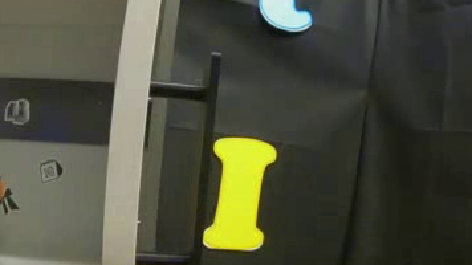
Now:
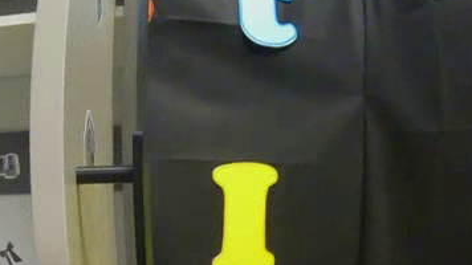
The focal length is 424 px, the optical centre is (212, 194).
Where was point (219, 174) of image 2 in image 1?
[220, 146]
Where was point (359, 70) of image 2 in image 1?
[367, 64]
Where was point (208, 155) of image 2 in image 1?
[213, 127]
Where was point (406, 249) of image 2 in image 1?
[392, 240]
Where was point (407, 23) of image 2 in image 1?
[420, 24]
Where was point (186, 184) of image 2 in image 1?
[188, 153]
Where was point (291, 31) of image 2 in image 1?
[306, 18]
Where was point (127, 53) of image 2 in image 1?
[173, 6]
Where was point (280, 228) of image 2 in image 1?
[273, 207]
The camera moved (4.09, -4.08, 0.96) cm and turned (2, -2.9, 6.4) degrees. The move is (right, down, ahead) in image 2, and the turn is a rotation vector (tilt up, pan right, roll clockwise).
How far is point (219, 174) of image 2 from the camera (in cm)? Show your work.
Same point in image 1: (220, 146)
Lens distortion: too large to triangulate
Estimated depth ≈ 101.7 cm
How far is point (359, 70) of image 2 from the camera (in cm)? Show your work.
Same point in image 1: (367, 64)
Lens distortion: too large to triangulate
Estimated depth ≈ 109.2 cm
